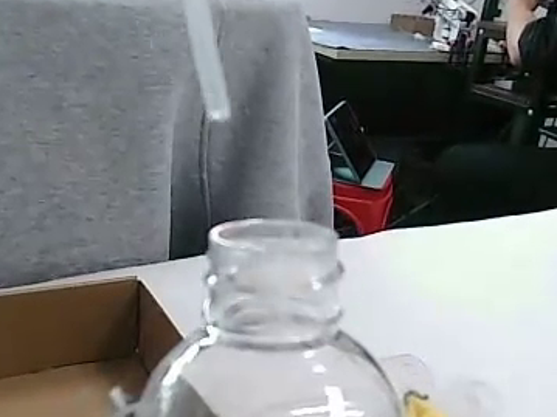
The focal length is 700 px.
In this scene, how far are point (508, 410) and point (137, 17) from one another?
34.0 cm

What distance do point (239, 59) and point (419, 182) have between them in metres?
1.71

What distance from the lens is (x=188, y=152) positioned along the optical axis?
556mm

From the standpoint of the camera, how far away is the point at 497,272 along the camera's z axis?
575mm

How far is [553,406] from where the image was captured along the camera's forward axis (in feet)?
1.32

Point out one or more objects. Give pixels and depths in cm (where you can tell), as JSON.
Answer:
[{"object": "dip tube", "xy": [202, 8], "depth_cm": 50.5}, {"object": "open clear bottle", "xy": [276, 411]}]

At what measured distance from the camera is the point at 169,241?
0.56m

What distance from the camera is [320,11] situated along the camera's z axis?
2.43 metres

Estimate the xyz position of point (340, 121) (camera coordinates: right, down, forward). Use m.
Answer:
(0.153, -0.213, 1.774)

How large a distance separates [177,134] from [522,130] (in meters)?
1.63

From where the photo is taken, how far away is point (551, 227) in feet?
2.26

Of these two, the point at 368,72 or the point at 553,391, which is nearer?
the point at 553,391

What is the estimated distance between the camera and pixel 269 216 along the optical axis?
0.59m

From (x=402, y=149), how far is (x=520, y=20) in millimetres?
572

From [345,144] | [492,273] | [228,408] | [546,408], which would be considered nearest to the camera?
[228,408]

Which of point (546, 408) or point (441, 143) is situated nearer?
point (546, 408)

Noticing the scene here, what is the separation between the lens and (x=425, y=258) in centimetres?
58.8

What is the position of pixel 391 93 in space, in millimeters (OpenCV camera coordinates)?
(340, -343, 2180)
